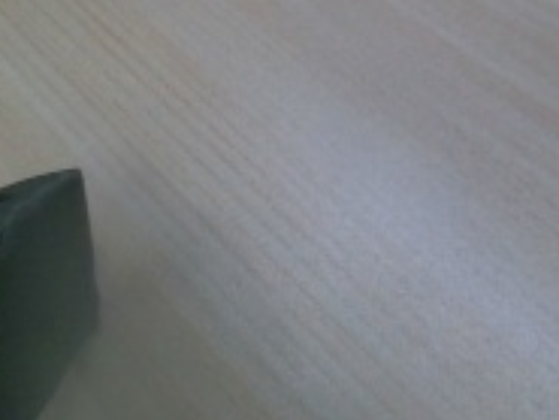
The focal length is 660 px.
Input: Ranking the point at column 255, row 140 and the point at column 80, row 261 by distance from the camera, which comes out farther? Tell me briefly.
Output: The point at column 255, row 140 lies farther out.
Input: How far into the scene is the point at column 128, row 125, counting from the camera? A rough figure will do. Tell me briefly.
Output: It's roughly 4 inches from the lens.
Input: depth from camera for the point at column 430, row 164
A rough figure will do. Tell me briefly.
Output: I'd estimate 4 inches.
Input: How far is it from the point at column 80, row 261 over to the point at column 228, row 267? A rough figure will do. Tell me briefly.
Output: 1 inch
Input: Estimate the real-world distance between the point at column 255, row 140 and the point at column 430, row 164. A rough figure will do. Tell me briefly.
Output: My estimate is 1 inch.
